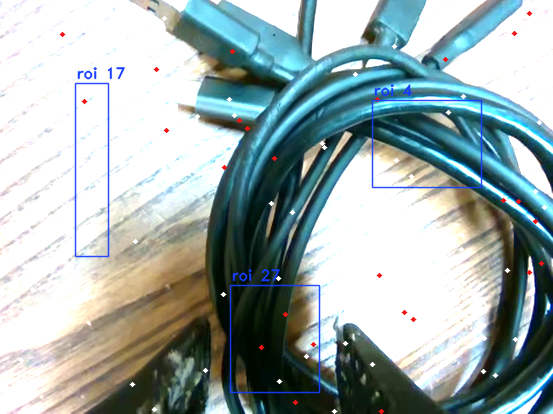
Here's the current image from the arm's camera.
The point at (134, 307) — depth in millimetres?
109 mm.
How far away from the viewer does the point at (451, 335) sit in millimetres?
115 mm.
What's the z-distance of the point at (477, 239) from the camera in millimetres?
117 mm.
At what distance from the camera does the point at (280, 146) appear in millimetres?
94 mm.
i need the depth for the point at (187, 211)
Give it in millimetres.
111 mm.
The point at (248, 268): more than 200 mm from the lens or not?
No.
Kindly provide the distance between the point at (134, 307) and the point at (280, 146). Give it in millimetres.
63 mm.
